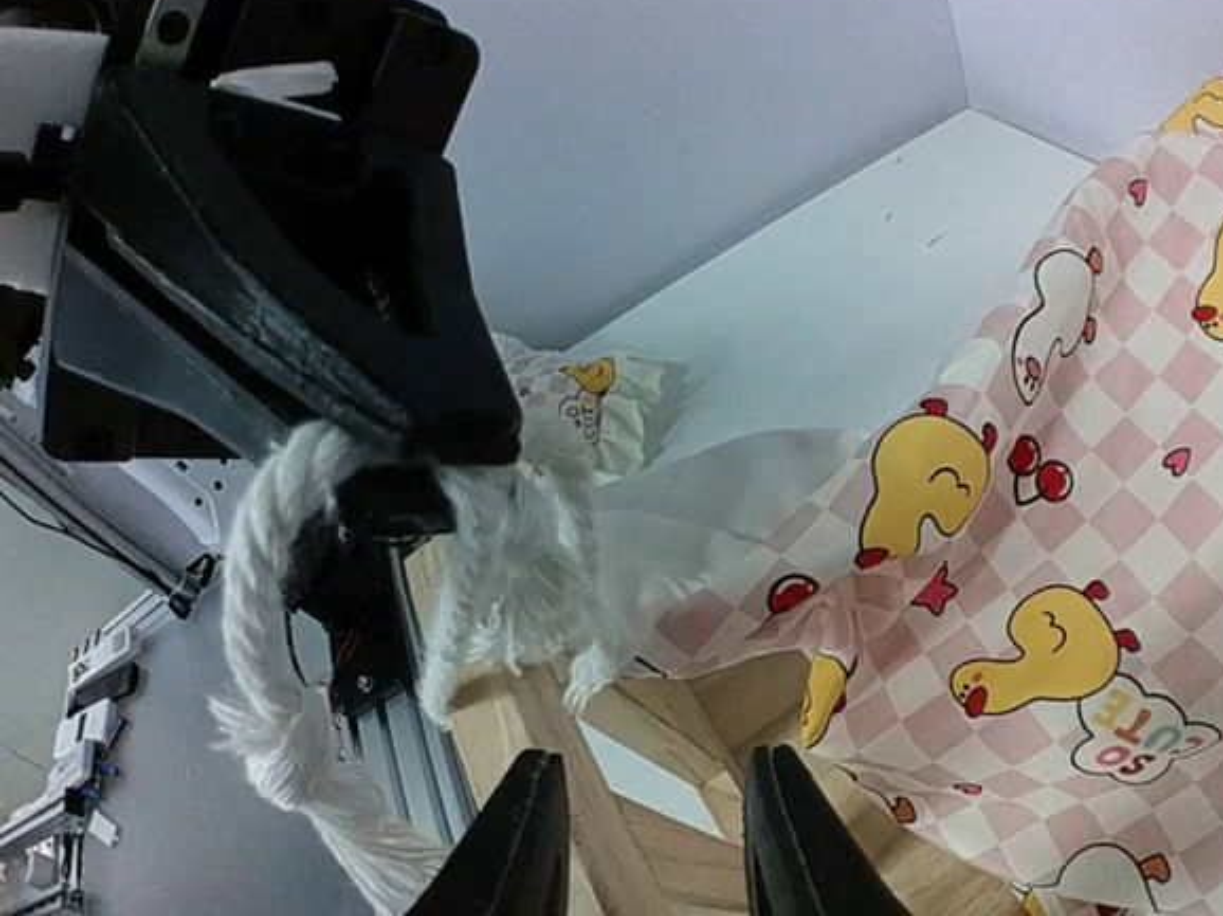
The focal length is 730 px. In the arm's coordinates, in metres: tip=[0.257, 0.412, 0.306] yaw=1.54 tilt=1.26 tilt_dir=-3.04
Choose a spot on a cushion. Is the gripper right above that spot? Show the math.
Cushion: pixel (1103, 536)
Spot straight below the gripper: (893, 901)
Gap right in the picture ≈ 0.103 m
Gap up in the picture ≈ 0.077 m
Picture right, in the arm's axes = (cos(yaw), sin(yaw)) = (cos(1.54), sin(1.54)) = (0.031, 1.000)
Picture up, in the arm's axes = (-sin(yaw), cos(yaw)) = (-1.000, 0.031)
Move = gap right · picture right + gap up · picture up = 0.103 · (0.031, 1.000) + 0.077 · (-1.000, 0.031) = (-0.074, 0.105) m
Target = tip + move = (0.257, 0.412) + (-0.074, 0.105) = (0.183, 0.517) m
Distance to move = √((-0.074)² + 0.105²) = 0.128 m
Lined up (within 0.02 m)? 0.128 ≥ 0.02, so no
